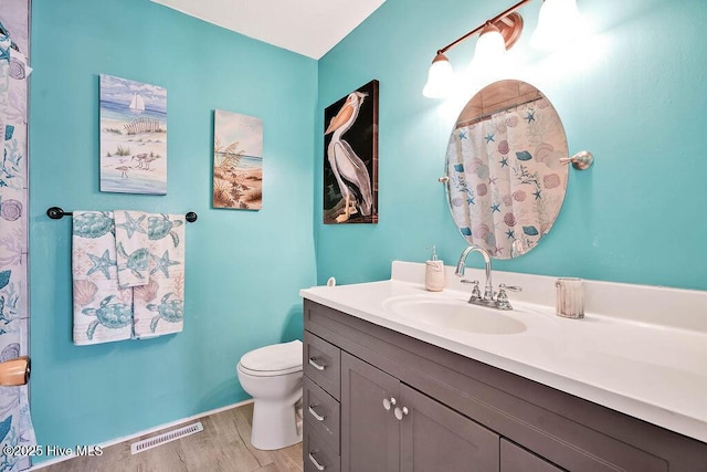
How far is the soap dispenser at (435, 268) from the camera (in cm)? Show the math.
Edges: (435, 245), (435, 292)
Real size ≈ 19.9 cm
Size in pixels = 292 - 245 = 47 px
Focal length ≈ 300 px
Distance = focal length × real size / size in pixels = 300 × 19.9 / 47 = 127.0 cm
